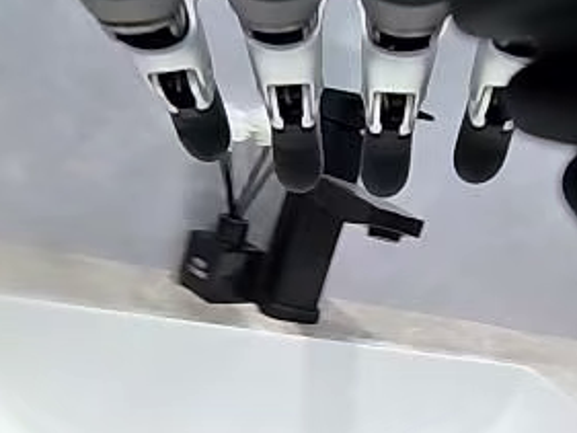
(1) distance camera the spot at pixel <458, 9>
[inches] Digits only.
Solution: 2.7
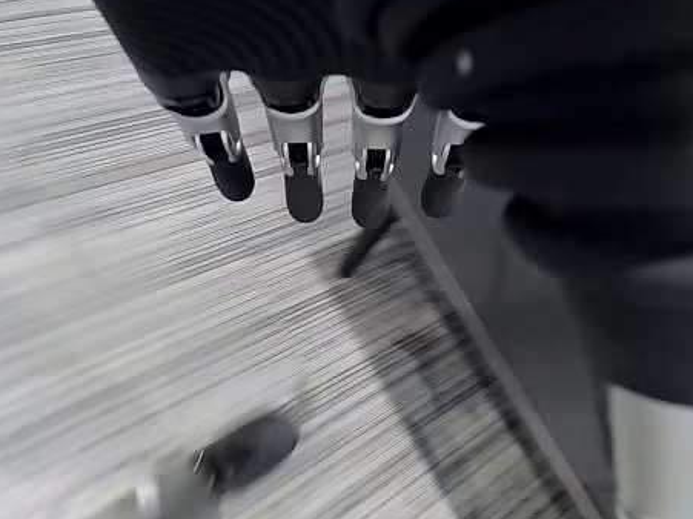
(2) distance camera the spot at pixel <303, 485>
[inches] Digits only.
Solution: 21.9
